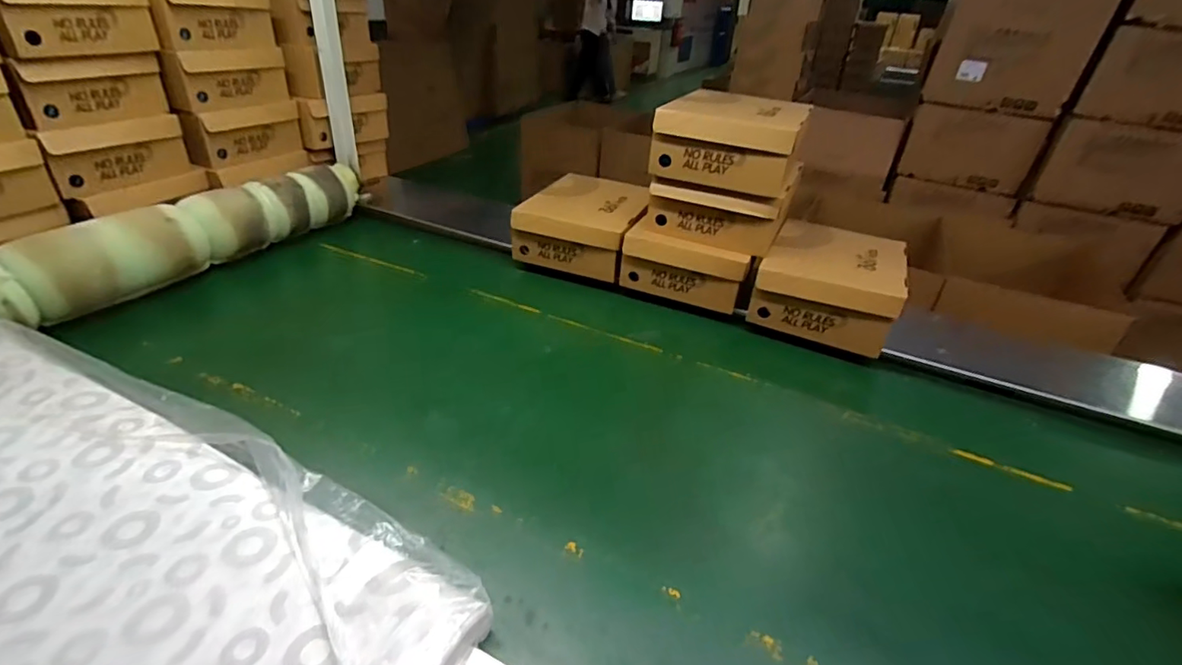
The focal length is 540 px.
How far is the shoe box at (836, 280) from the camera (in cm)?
110.8
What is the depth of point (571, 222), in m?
1.234
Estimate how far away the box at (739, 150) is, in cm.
107.6
